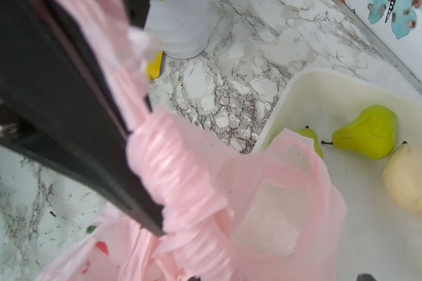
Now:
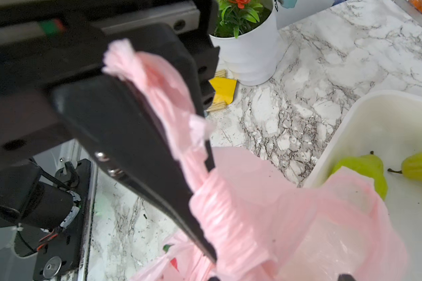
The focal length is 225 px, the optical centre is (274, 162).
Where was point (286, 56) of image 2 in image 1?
[218, 29]
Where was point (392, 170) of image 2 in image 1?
[325, 142]
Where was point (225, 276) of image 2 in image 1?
moved
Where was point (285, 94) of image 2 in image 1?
[219, 70]
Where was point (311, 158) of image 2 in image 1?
[251, 135]
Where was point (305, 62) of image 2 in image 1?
[239, 37]
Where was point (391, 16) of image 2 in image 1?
[317, 0]
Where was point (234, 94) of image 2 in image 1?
[161, 68]
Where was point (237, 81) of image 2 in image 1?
[164, 53]
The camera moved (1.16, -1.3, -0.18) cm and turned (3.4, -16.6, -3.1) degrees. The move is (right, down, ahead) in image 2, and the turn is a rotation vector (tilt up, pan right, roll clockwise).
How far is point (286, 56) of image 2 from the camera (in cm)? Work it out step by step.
In image 1: (218, 29)
Lens distortion: small, but non-square pixels can throw off triangulation
Depth by eye: about 48.5 cm
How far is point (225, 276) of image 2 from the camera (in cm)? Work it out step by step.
In image 1: it moved, so can't triangulate
Depth by eye: about 7.4 cm
